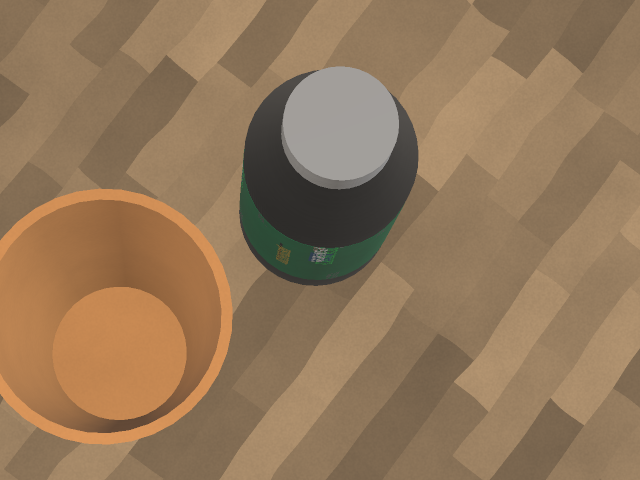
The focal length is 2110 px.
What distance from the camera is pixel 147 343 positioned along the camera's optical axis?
66.5cm

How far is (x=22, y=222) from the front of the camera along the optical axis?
0.566 metres

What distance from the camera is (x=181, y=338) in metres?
0.666

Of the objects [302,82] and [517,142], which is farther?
[517,142]

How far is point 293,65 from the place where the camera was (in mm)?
685

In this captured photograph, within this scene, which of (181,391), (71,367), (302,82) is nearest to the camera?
(302,82)

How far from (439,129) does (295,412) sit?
10.3 cm

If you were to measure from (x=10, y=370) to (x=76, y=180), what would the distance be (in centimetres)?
11.2

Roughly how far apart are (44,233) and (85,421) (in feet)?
0.212

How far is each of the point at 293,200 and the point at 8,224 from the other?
139 mm

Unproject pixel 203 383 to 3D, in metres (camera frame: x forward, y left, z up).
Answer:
(0.562, 0.031, -0.038)

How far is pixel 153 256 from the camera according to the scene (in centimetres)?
61.8

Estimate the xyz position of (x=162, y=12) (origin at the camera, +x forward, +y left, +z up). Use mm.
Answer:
(686, 51, 74)

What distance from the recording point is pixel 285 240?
0.600 metres

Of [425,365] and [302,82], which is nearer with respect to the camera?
[302,82]

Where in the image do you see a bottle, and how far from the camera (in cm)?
(325, 174), 54.0 cm

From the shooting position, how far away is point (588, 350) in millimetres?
676

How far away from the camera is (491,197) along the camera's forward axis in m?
0.682
